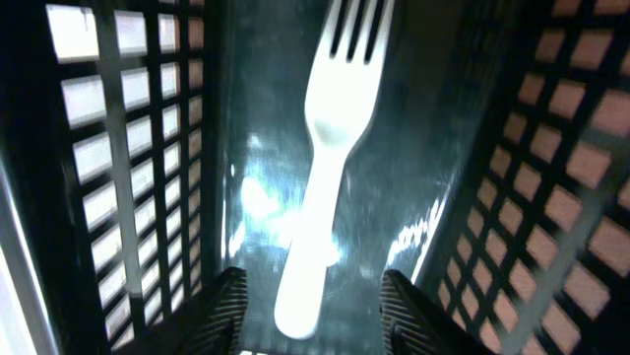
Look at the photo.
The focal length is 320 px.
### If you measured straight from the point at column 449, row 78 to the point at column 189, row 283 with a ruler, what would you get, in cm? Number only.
13.0

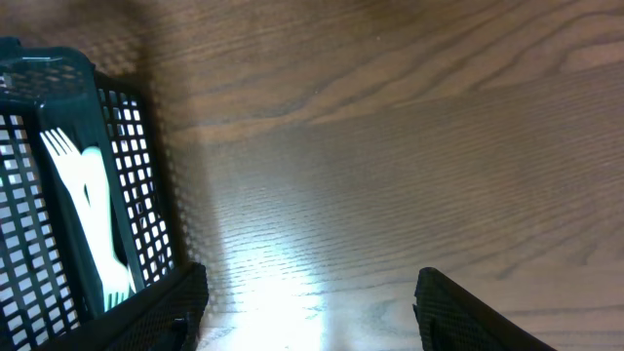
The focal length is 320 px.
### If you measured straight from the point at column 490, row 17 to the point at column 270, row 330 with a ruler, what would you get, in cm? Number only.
35.3

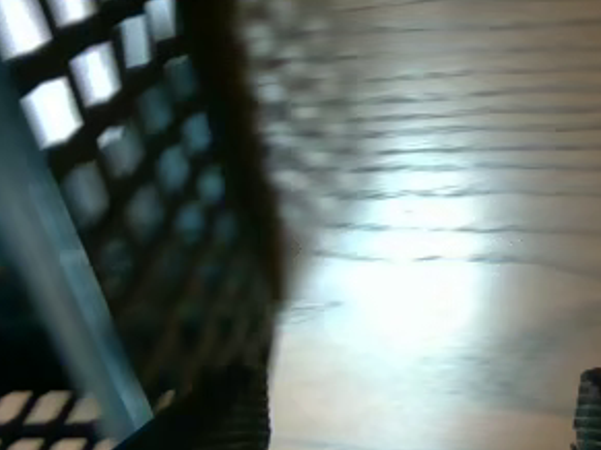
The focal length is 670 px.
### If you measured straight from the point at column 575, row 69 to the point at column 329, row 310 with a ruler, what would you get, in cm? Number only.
9.6

